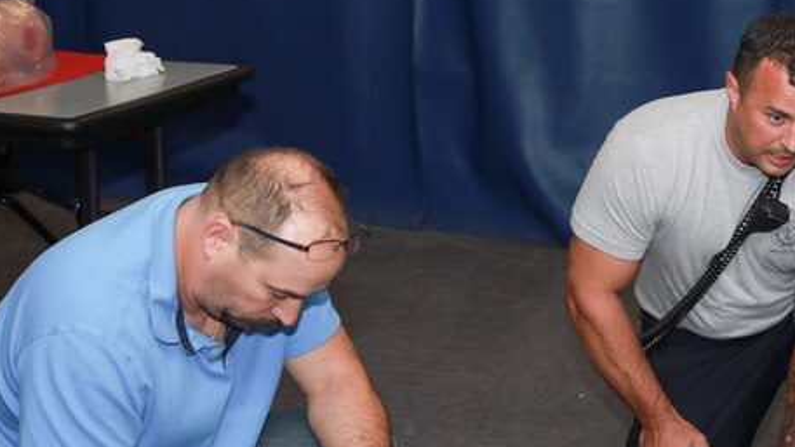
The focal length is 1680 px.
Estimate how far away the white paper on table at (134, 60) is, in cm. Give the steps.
Edges: (103, 67), (164, 67)
Physical size ≈ 13.0 cm
Apparent size = 164 - 103 = 61 px
Distance from the camera = focal length * physical size / apparent size = 1680 * 13.0 / 61 = 358.0 cm
